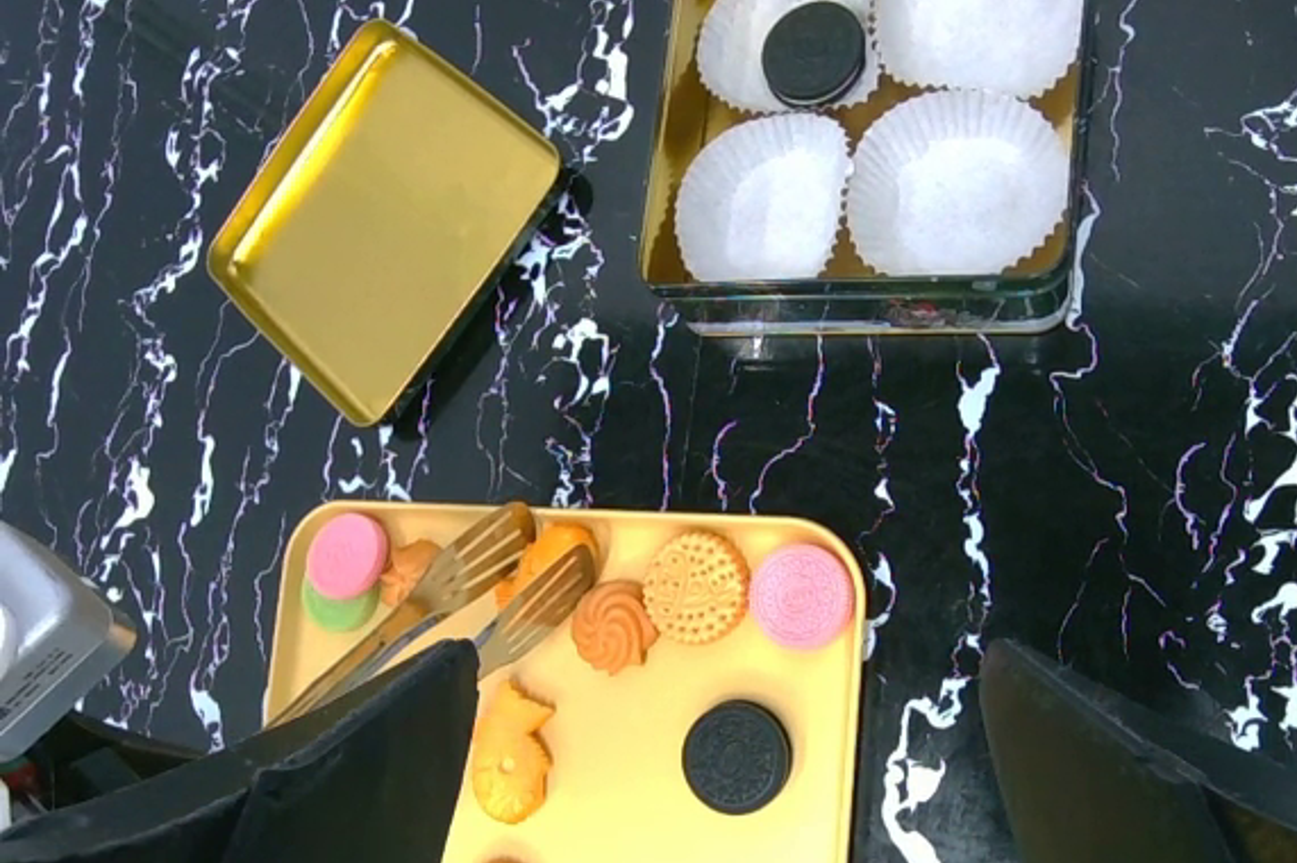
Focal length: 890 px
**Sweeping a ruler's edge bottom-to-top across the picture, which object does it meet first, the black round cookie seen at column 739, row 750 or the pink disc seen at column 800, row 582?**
the black round cookie

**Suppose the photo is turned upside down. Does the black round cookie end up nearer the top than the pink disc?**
yes

